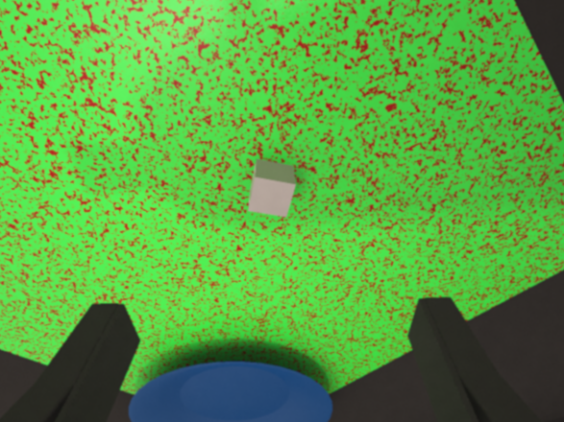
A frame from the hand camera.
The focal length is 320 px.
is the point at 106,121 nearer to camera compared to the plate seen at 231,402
Yes.
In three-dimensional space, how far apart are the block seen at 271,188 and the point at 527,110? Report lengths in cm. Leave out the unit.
16
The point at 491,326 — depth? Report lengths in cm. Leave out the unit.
31
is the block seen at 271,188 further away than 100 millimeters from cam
Yes.
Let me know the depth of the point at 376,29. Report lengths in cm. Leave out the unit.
16
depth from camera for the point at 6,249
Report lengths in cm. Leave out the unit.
23
